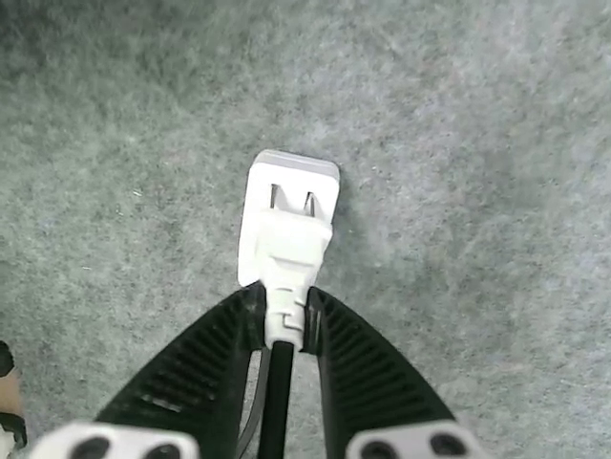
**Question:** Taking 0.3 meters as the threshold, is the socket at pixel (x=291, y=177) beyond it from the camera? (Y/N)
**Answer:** N

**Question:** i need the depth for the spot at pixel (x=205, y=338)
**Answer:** 0.103 meters

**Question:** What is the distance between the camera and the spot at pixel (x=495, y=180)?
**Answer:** 0.171 meters

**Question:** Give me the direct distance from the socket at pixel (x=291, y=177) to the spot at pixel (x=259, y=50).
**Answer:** 0.045 meters

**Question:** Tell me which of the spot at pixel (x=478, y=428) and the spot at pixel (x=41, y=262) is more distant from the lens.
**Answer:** the spot at pixel (x=478, y=428)

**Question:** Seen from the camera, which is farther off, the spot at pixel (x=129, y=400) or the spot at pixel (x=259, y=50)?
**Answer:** the spot at pixel (x=259, y=50)

